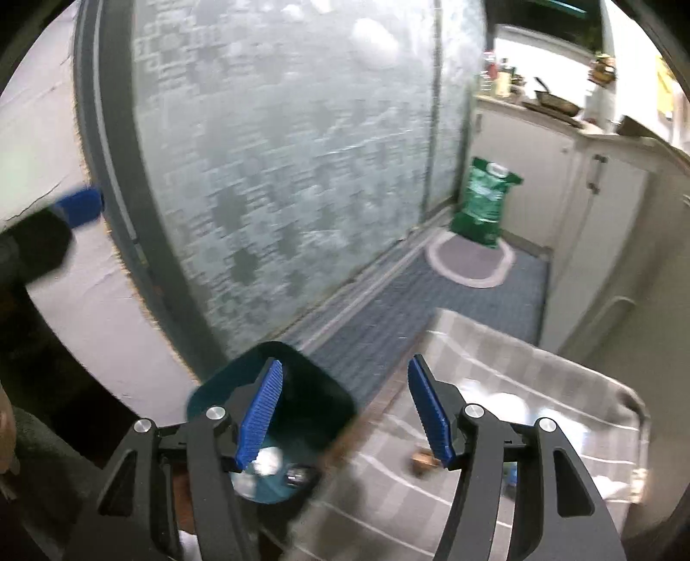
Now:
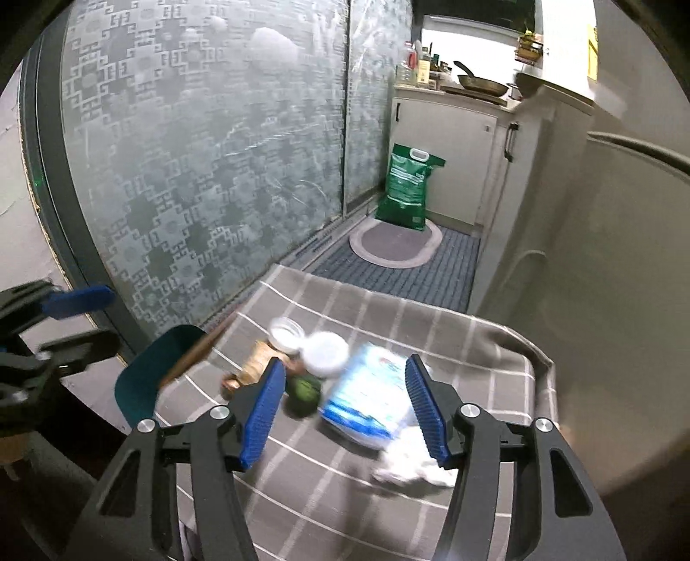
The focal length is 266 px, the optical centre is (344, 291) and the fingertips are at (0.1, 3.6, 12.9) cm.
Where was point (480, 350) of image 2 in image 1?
[612, 409]
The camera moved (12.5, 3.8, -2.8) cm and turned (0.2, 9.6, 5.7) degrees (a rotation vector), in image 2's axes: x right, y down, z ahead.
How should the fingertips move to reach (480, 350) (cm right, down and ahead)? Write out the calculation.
Same point in image 1: (612, 409)
Lens distortion: too large to triangulate
Depth ≈ 19.8 cm
Right of the camera ≈ 11.5 cm
Down from the camera ≈ 5.0 cm
From the fingertips = (right, down, depth) - fingertips = (11.5, 5.0, 19.8) - (0.1, 3.6, 12.9) = (11.4, 1.4, 6.9) cm
Between the fingers? no
